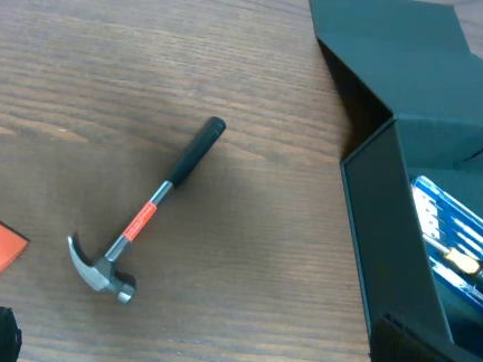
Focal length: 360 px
fingertip-to-hammer handle @ 214,127 distance: 26 cm
